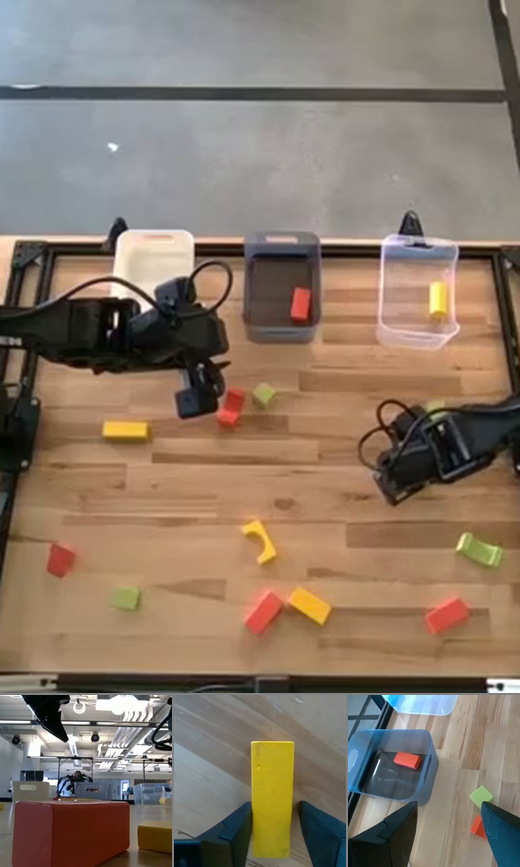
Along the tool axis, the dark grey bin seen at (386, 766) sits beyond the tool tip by 28.3 cm.
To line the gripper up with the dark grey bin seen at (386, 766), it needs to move 14.0 cm to the left.
